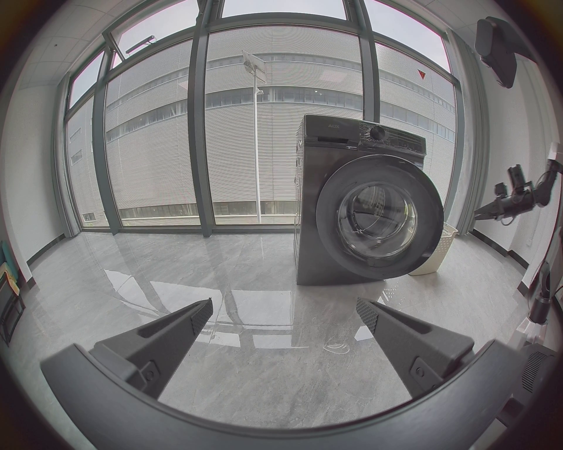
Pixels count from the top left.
**How far off is the spot at column 282, row 119 from the spot at column 262, row 173? In centimeters, please. Round it.**
Taking depth into account, the spot at column 262, row 173 and the spot at column 282, row 119 are 50cm apart.

**I'd like to know the distance between the spot at column 228, row 140 and the spot at column 174, row 126. In centimeters, please. Round it.**
Measured in 3D, the distance from the spot at column 228, row 140 to the spot at column 174, row 126 is 56cm.

**what is distance of the spot at column 282, row 119 to the camera
In centimeters, please. Round it.**
The distance from the camera to the spot at column 282, row 119 is 111cm.

**Between the spot at column 266, row 316 and the spot at column 406, row 148, what's the distance? In centimeters, please. Round it.**
The Euclidean distance from the spot at column 266, row 316 to the spot at column 406, row 148 measures 98cm.

